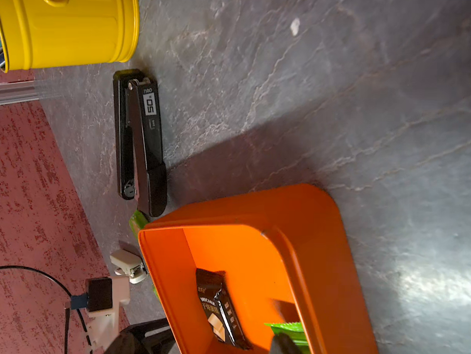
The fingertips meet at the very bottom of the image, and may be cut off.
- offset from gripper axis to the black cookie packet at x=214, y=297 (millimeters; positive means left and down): (-16, 119)
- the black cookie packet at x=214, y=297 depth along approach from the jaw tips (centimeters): 14
